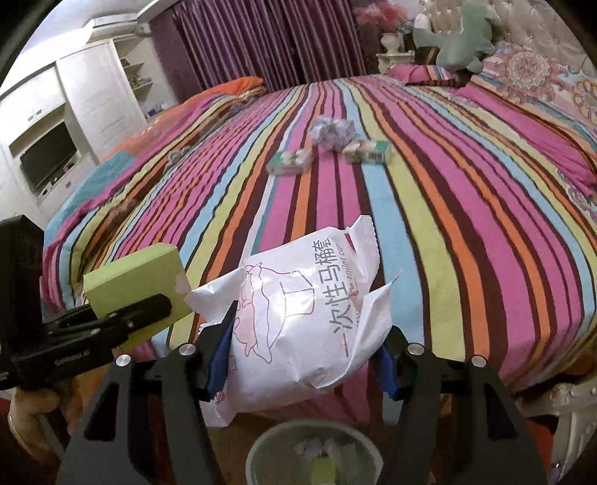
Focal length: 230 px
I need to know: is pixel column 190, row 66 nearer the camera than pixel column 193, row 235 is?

No.

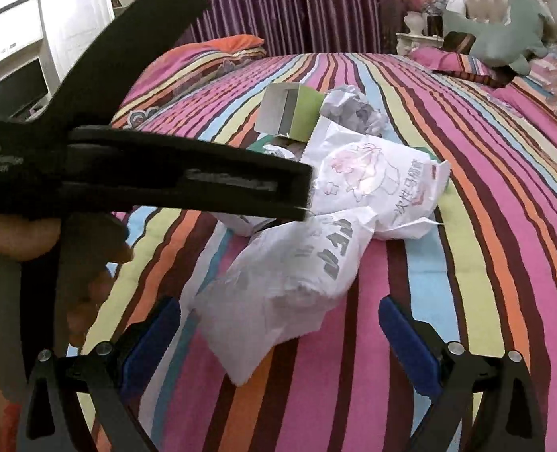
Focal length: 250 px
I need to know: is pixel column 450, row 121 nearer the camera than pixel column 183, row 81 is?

Yes.

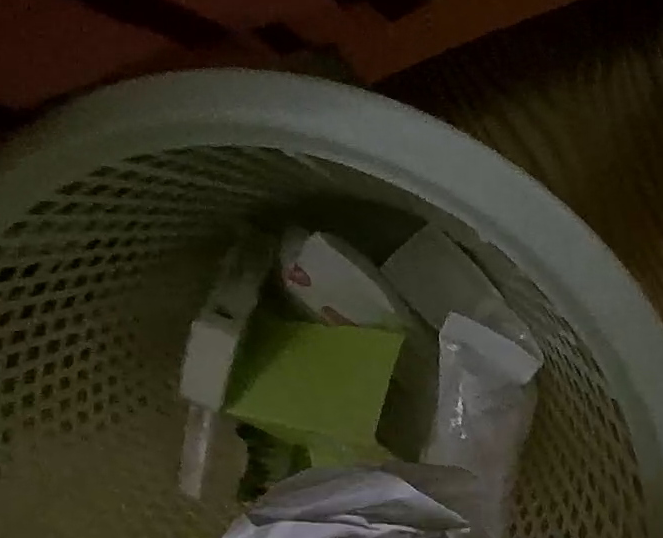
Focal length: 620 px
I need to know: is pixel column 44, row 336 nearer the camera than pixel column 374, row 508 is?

No.

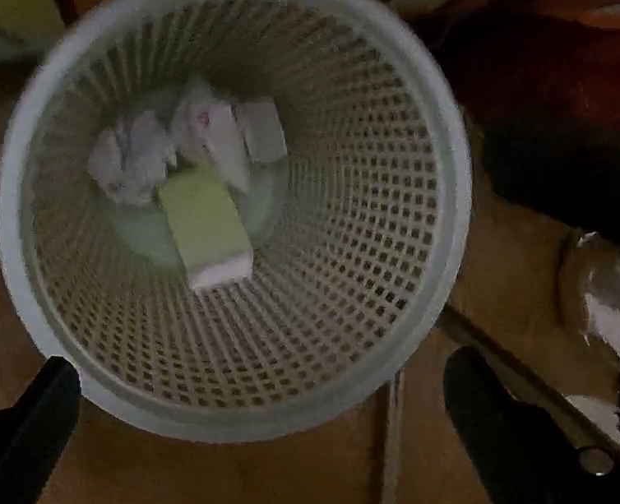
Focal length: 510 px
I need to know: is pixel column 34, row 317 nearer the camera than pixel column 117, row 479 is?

Yes.

